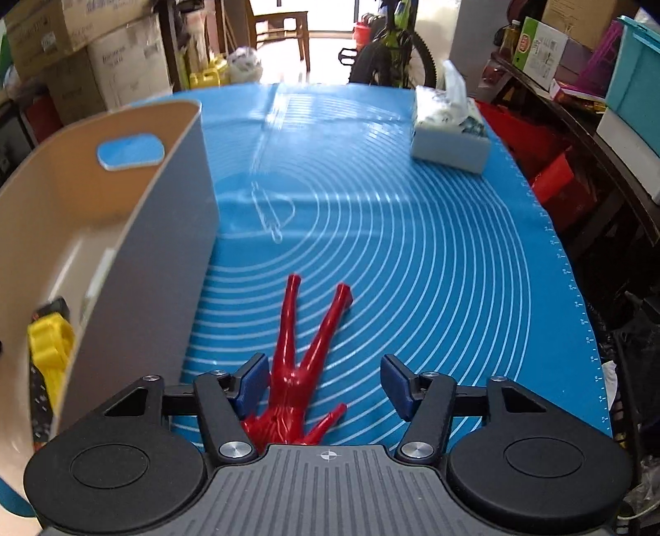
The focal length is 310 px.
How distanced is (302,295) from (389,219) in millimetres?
112

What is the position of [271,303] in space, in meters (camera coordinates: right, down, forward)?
(-0.044, 0.009, 0.230)

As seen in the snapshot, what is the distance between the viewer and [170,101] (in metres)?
0.182

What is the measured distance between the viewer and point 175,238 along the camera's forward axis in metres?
0.162

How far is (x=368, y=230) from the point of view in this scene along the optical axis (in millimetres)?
271

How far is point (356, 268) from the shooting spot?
24.9 cm

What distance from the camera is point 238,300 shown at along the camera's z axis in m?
0.230

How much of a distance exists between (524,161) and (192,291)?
1.031 meters

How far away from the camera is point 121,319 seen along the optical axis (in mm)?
111

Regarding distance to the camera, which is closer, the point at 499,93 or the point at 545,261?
the point at 545,261

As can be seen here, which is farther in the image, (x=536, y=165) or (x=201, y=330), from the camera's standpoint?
(x=536, y=165)

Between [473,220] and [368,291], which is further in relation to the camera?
[473,220]

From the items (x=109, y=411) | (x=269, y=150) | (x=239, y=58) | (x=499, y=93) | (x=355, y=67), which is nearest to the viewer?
(x=109, y=411)

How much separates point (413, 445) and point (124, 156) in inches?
18.97

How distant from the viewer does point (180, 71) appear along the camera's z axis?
951 millimetres

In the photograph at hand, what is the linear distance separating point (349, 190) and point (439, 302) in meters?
0.145

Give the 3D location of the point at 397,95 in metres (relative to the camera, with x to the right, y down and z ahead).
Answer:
(0.114, -0.329, 0.437)

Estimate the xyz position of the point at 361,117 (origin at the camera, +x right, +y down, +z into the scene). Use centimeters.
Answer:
(4.5, -24.6, 38.7)

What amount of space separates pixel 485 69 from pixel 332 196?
4.089ft

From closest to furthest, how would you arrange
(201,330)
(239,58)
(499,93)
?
(201,330) < (499,93) < (239,58)

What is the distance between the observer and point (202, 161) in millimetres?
187

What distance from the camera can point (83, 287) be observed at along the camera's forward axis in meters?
0.225
